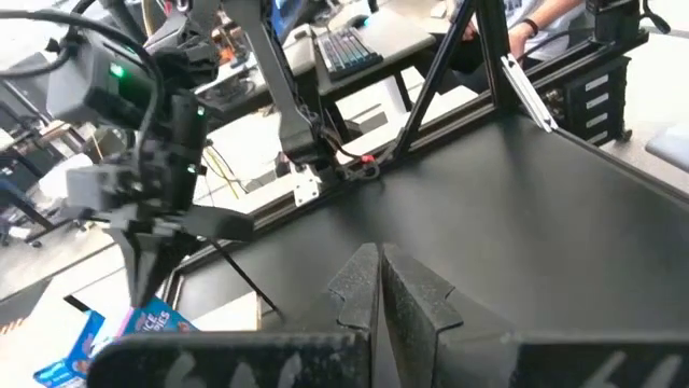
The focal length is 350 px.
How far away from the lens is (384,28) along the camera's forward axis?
1154 millimetres

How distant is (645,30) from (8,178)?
457.8 centimetres

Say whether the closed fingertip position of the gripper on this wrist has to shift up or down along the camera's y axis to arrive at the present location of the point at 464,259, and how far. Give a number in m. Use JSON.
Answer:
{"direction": "down", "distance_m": 0.061}

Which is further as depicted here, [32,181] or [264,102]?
[32,181]

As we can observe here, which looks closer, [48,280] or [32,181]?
[48,280]

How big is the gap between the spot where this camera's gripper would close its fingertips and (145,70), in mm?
297

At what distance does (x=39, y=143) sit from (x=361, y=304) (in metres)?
4.54

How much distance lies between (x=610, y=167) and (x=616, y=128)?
1.096 ft

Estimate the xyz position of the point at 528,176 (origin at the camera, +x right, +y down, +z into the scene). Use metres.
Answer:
(0.266, -0.031, 0.511)

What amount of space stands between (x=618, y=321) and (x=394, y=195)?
1.141 ft

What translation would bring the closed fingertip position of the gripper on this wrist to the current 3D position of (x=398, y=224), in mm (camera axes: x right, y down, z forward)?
(70, 24, 438)

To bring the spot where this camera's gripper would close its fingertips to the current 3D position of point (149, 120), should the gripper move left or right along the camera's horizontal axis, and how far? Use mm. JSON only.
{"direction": "left", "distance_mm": 179}

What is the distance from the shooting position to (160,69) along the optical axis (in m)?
0.32

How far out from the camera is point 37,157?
11.196ft

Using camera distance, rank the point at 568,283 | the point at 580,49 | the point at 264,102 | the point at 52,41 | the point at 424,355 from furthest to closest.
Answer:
the point at 264,102 > the point at 580,49 > the point at 568,283 > the point at 52,41 > the point at 424,355

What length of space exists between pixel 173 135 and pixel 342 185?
14.92 inches

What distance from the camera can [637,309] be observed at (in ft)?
1.08

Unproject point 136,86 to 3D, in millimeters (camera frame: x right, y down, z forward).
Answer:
(-176, -92, 287)

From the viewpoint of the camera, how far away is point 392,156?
0.66m

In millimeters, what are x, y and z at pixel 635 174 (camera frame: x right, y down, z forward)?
(366, -29, 439)

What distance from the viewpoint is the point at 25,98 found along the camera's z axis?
11.461ft

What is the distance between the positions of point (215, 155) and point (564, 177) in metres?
1.08

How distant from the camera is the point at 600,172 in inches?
18.25

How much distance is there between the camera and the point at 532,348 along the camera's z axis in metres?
0.04

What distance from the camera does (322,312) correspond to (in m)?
0.06

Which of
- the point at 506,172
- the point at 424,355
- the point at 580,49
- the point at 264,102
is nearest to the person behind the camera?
the point at 424,355

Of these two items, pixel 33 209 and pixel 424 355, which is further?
pixel 33 209
